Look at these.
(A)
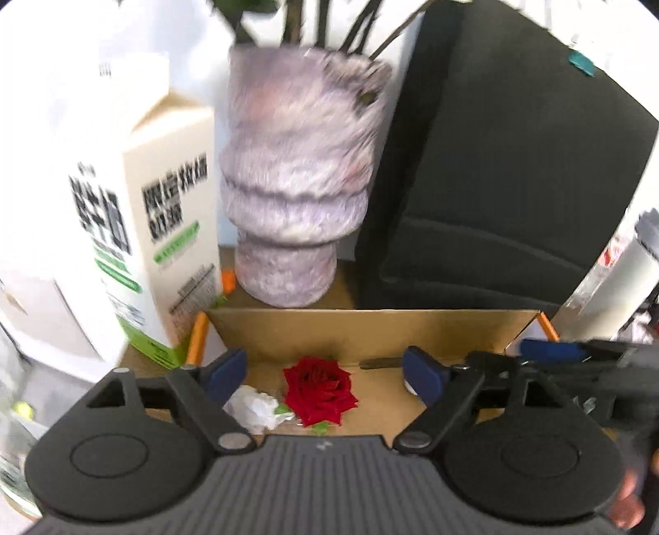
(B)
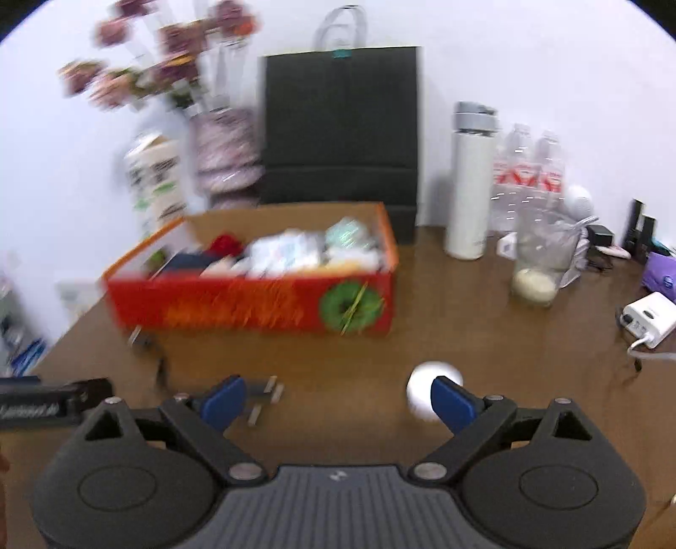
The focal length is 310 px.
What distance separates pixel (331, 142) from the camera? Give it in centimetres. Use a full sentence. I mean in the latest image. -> The depth of pixel (331, 142) is 43 cm.
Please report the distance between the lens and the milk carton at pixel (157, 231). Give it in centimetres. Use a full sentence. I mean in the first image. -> Relative to the camera, the milk carton at pixel (157, 231) sits at a depth of 15 cm.
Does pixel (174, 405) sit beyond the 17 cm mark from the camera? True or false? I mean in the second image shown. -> false
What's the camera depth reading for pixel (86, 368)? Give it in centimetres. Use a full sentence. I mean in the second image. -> From where the picture was taken, pixel (86, 368) is about 25 cm away.
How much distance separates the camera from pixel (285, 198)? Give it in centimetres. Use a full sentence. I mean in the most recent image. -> The distance between the lens and pixel (285, 198) is 48 cm.
